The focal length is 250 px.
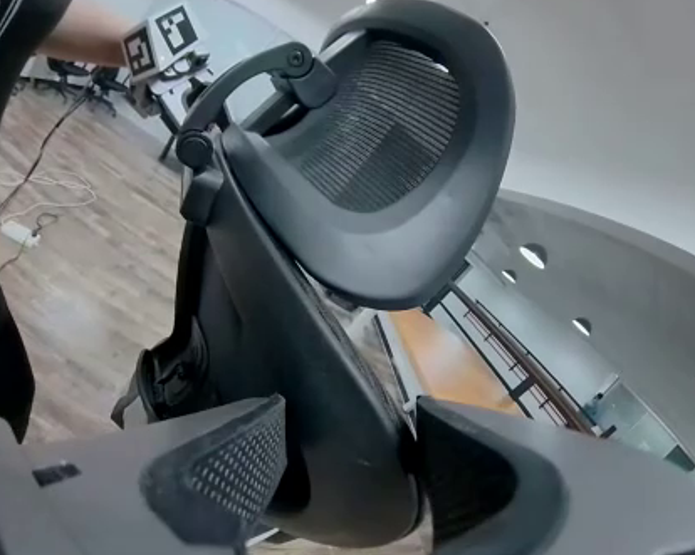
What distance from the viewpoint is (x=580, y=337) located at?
16.255 feet

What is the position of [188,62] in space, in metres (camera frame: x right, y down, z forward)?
(-0.210, -0.281, 0.241)

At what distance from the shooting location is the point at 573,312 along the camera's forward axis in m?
4.765

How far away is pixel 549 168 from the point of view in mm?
1965

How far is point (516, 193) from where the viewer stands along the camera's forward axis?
88.22 inches

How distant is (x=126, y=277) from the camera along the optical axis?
1179mm

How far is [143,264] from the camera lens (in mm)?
1340

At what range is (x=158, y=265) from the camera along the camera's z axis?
4.673 feet

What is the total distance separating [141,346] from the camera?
0.971 m

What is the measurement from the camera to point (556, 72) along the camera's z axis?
5.935 ft

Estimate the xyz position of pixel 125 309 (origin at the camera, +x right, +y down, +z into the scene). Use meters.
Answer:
(-1.119, 0.164, 1.040)
